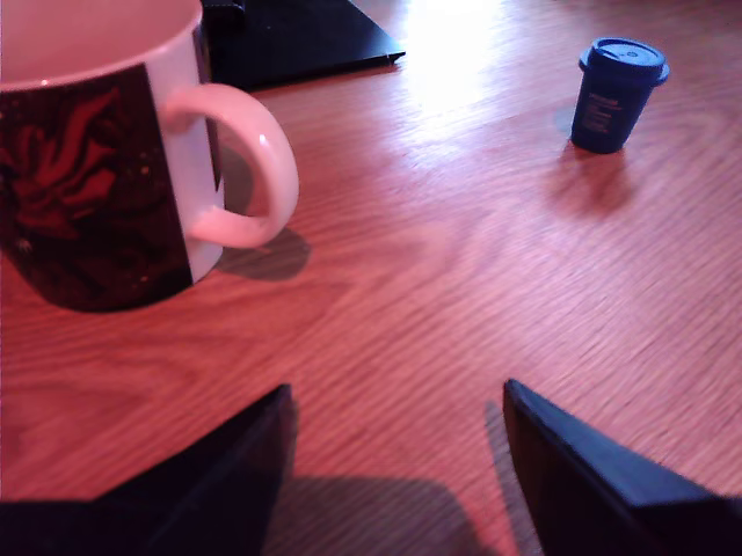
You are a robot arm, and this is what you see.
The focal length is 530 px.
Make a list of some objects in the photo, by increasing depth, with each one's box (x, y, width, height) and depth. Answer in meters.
1. white and black mug: [0, 0, 298, 312], 0.136 m
2. black monitor stand base: [204, 0, 201, 90], 0.308 m

